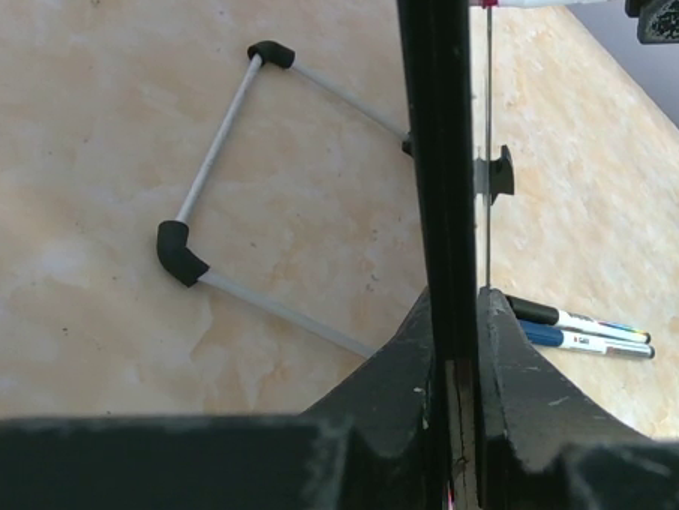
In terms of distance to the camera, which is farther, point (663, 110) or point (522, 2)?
point (663, 110)

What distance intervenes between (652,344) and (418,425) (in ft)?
1.341

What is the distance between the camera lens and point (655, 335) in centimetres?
43.9

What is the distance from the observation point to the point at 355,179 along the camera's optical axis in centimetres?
33.1

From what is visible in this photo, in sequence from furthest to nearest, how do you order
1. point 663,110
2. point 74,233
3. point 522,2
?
point 663,110, point 74,233, point 522,2

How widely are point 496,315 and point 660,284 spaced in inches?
16.69

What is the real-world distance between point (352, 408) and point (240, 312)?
17.4 centimetres

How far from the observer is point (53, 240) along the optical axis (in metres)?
0.229

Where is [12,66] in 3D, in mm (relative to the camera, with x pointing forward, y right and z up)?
(254, -115, 68)

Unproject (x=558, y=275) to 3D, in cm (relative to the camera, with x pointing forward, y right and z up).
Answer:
(40.6, 14.2, -1.4)

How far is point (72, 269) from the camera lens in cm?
22.8

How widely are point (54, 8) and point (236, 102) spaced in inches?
3.06

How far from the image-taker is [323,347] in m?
0.269

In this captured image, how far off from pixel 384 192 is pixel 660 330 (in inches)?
10.00

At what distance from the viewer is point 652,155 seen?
0.627 metres

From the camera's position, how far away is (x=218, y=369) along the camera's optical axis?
9.35 inches

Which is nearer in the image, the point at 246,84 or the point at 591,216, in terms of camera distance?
the point at 246,84

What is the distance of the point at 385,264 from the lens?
0.312 metres

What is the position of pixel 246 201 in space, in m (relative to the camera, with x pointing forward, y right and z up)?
(0.283, -0.037, 0.023)

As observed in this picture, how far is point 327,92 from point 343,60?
1.44 inches

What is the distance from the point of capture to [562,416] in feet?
0.256

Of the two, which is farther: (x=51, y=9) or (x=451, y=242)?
(x=51, y=9)

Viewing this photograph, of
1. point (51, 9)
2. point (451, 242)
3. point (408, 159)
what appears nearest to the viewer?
point (451, 242)
